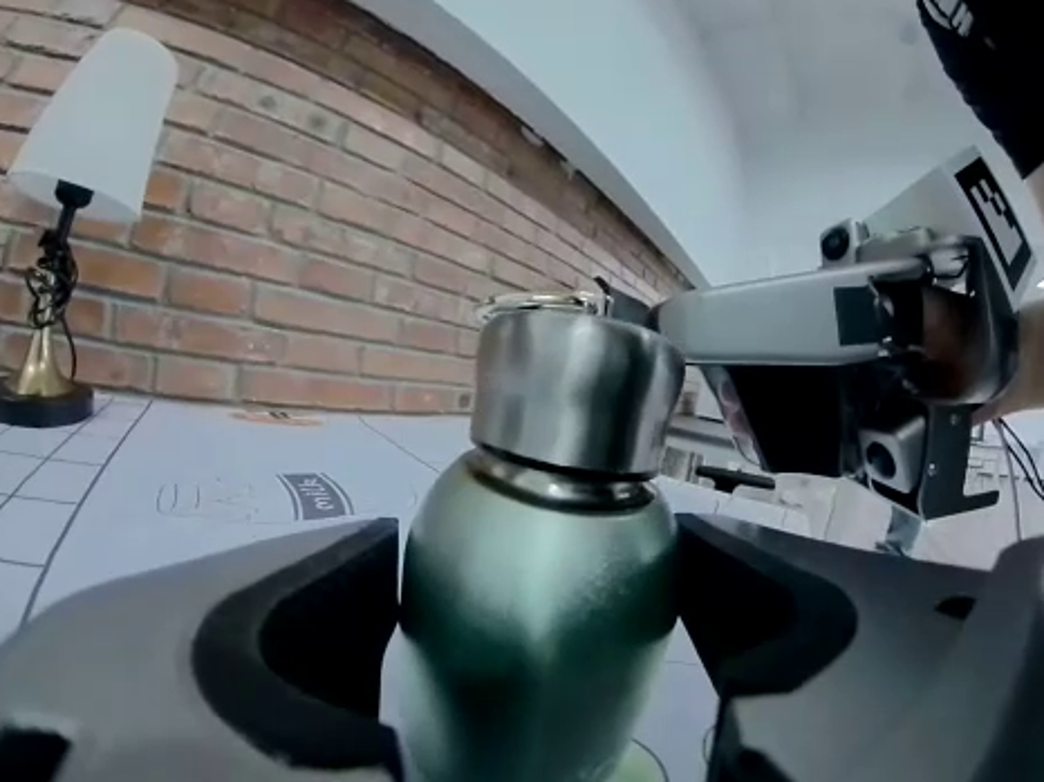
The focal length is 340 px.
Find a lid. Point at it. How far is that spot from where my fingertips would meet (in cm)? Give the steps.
Where the fingertips would meet: pixel (563, 511), depth: about 11.0 cm
Lid: pixel (576, 379), depth: about 7.3 cm
Forward = object depth - fingertip depth = 7.3 - 11.0 = -3.7 cm
Right of the fingertips: about 0.0 cm
Down from the fingertips: about -4.8 cm
Distance = sqrt(forward^2 + right^2 + down^2) = sqrt((-3.7)^2 + 0.0^2 + (-4.8)^2) = 6.1 cm
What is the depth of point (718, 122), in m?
1.667
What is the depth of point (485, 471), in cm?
8.1
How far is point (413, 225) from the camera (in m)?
0.570
